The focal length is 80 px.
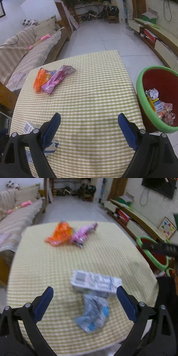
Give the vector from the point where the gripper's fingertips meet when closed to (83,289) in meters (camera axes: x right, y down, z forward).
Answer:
(-0.006, 0.018, 0.041)

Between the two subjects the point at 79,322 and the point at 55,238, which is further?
the point at 55,238

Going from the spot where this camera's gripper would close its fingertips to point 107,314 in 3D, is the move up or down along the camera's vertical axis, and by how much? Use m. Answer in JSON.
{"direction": "down", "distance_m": 0.069}

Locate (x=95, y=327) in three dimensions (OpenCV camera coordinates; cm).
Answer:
(1.3, 12.1, 13.7)

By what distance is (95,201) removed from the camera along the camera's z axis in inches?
94.75

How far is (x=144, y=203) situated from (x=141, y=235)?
81.8 centimetres

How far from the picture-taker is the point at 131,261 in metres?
0.298

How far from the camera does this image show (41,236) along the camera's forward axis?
29.5 centimetres

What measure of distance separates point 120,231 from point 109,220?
1.367m

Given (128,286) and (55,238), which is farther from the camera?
(55,238)

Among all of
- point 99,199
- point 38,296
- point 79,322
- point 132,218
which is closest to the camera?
point 38,296

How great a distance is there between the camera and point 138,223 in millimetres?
1084

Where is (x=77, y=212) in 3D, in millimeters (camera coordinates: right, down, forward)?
(-244, -1179, 1540)

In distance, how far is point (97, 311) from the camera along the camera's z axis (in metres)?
0.152

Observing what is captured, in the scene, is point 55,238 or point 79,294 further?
point 55,238

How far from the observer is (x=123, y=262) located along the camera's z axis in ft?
0.939

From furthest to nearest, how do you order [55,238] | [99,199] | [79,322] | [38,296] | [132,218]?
[99,199] > [132,218] > [55,238] > [79,322] > [38,296]

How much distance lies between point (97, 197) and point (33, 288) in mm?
3332

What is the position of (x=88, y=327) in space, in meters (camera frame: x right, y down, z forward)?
(0.000, 0.124, 0.140)

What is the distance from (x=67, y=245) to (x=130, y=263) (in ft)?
0.800

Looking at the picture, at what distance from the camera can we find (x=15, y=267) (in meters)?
0.197

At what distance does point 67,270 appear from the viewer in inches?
9.10

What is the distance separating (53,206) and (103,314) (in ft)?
8.463

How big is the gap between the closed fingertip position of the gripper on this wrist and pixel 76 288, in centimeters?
5.1

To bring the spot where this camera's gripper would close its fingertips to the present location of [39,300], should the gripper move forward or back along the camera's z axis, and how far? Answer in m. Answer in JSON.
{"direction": "back", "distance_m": 0.057}

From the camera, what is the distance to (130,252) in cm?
33.1

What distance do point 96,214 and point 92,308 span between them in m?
1.964
